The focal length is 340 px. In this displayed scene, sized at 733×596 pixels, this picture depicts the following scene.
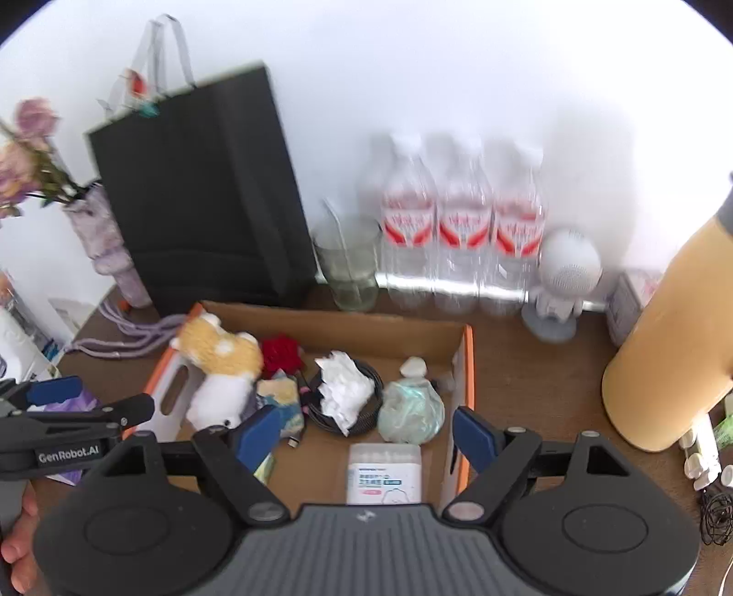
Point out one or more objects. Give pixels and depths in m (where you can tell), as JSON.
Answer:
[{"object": "white packet", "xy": [384, 472], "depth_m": 0.271}, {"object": "cardboard box", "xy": [344, 321], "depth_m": 0.373}, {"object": "yellow thermos", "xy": [669, 358]}, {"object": "pale green bag", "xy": [409, 412], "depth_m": 0.296}, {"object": "plush toy", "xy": [220, 367], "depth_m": 0.336}, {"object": "glass", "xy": [348, 267]}]

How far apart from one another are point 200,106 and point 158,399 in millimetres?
306

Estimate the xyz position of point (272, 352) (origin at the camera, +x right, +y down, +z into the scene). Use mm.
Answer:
(-109, 26, 380)

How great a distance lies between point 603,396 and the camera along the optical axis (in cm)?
33.2

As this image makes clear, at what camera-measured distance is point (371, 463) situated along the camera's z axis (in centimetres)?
27.7

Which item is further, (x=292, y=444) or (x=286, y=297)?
(x=286, y=297)

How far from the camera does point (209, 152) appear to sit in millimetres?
271

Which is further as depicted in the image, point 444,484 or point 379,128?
point 379,128

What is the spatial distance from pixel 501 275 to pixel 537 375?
0.423ft

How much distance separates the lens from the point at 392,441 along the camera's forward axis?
30.0cm

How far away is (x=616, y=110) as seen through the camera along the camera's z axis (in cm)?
23.3

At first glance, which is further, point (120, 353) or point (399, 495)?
point (120, 353)

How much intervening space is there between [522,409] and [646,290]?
240 mm

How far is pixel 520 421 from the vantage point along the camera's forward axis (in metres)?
0.34

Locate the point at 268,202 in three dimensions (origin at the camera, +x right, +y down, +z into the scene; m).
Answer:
(-0.109, -0.139, 0.345)

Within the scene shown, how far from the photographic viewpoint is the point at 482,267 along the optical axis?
0.39 meters

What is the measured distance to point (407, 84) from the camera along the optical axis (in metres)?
0.28

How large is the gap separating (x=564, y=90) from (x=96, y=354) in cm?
75.6
